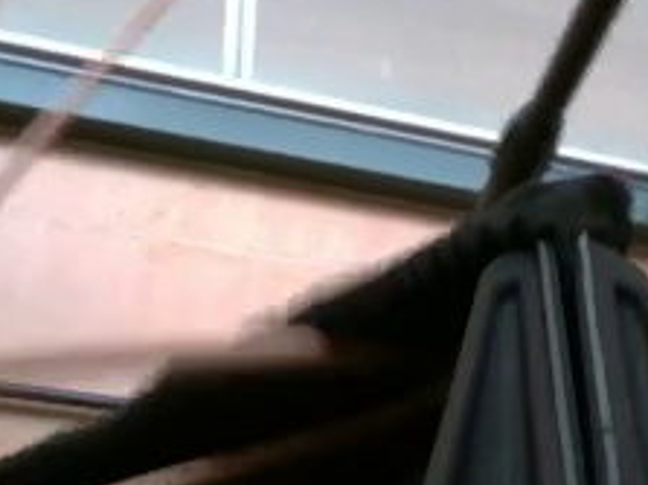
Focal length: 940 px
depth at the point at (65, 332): 1.3 meters
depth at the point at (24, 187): 1.4 meters
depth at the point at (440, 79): 1.3 meters
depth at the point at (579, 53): 0.4 meters
